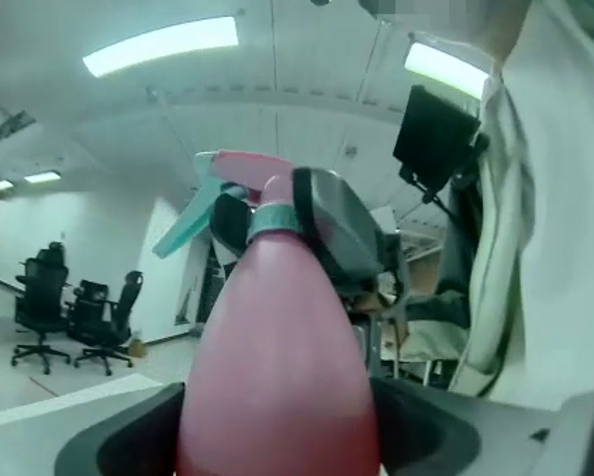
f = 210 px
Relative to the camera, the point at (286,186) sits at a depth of 0.10 m.
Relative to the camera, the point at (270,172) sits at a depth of 0.12 m.
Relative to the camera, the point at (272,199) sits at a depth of 0.10 m.
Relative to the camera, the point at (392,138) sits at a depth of 1.91 m.
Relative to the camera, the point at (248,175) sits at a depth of 0.12 m.
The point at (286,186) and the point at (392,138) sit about 2.22 m from each other.
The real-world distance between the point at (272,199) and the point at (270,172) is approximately 0.03 m.
